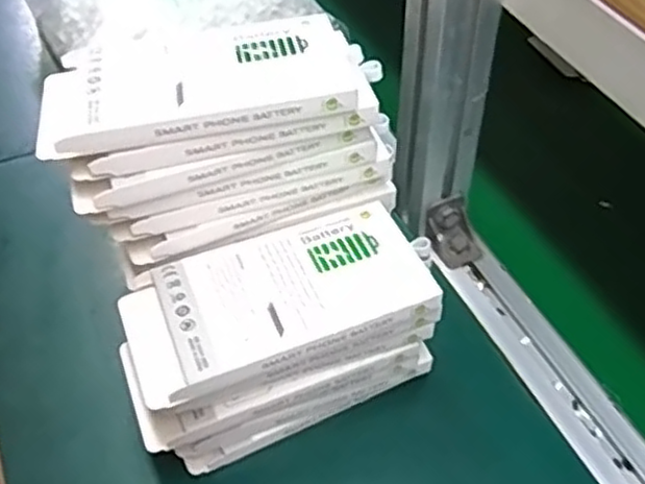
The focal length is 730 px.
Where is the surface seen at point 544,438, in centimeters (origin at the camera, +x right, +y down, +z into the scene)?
(13.1, 11.6, 42.6)

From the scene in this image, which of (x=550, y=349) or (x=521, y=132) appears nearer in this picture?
(x=550, y=349)

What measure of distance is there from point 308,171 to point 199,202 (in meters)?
0.059

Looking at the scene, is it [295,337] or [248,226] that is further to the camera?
[248,226]

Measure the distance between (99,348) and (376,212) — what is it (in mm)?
189

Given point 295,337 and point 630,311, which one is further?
point 630,311

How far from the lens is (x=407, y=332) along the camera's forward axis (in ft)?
1.274

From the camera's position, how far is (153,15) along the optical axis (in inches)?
23.31

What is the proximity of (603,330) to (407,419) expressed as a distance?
301mm

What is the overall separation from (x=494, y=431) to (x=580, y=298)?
284mm

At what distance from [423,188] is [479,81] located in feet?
0.274

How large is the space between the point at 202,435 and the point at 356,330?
0.319ft

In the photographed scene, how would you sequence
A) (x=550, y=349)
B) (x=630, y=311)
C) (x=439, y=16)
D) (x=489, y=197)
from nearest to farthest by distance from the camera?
(x=439, y=16)
(x=550, y=349)
(x=630, y=311)
(x=489, y=197)

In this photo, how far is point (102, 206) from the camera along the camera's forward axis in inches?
14.09

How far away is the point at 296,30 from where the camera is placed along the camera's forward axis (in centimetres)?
39.5

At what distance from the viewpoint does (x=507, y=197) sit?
2.352 feet

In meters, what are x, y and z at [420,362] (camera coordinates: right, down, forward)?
(0.057, 0.070, 0.423)

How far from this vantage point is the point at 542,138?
69.4cm

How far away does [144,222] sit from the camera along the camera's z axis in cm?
37.7

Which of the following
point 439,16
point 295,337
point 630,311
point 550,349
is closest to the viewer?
point 295,337

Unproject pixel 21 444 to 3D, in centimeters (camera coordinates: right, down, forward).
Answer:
(-16.8, 11.3, 41.8)

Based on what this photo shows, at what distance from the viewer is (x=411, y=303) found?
1.201 feet

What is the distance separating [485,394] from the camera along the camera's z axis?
0.445 m
